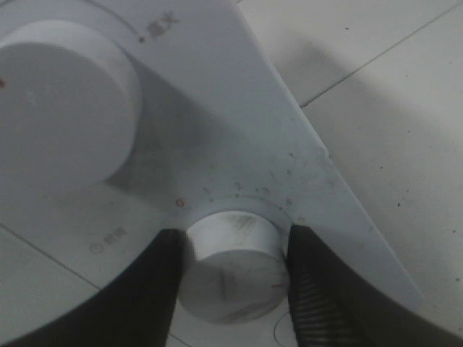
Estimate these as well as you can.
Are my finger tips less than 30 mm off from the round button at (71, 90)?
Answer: No
